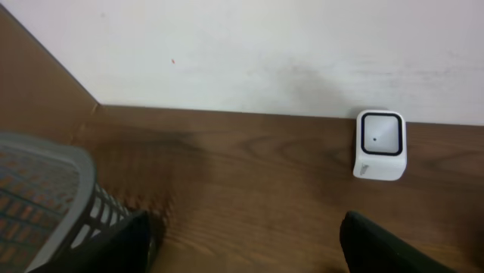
estimated depth of the small white square-faced scanner (inches) ... 18.0
the small white square-faced scanner span (inches) ... 5.4
